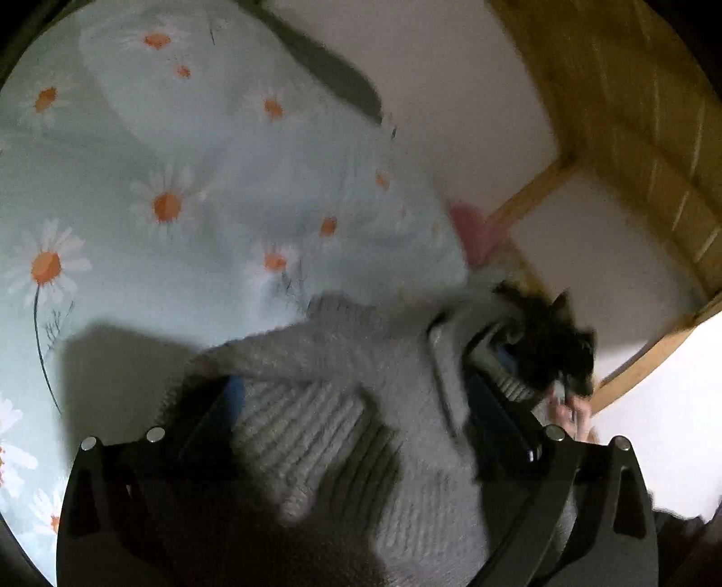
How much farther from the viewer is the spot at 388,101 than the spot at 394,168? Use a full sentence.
Along the optical axis, the spot at 388,101 is offset behind the spot at 394,168 by 486 millimeters.
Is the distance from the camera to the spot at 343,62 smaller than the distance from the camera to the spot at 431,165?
Yes.
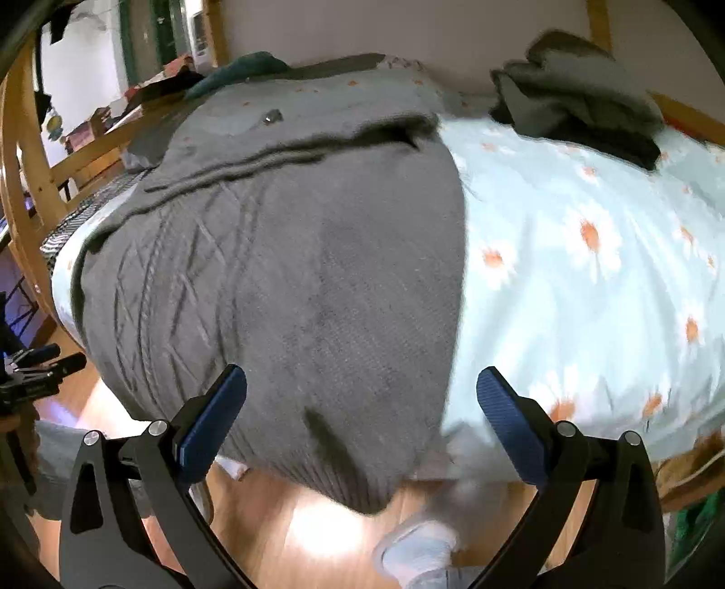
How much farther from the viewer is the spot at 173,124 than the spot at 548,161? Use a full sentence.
Along the optical axis, the spot at 173,124 is offset behind the spot at 548,161 by 381 millimeters.
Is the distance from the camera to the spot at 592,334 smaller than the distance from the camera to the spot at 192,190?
Yes.
